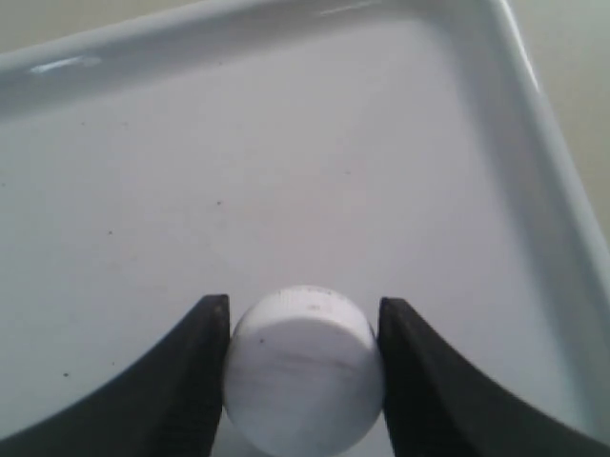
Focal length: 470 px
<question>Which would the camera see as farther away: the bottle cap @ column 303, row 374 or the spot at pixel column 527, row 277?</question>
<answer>spot at pixel column 527, row 277</answer>
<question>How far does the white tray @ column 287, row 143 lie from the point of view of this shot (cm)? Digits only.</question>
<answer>15.7</answer>
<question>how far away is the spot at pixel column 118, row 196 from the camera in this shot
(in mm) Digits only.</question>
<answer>155</answer>
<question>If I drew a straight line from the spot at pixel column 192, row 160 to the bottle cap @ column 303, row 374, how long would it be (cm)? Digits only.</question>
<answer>8.7</answer>
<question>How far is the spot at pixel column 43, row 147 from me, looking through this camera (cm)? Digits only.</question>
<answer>15.9</answer>
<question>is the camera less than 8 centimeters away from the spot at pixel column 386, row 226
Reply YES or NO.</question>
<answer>NO</answer>
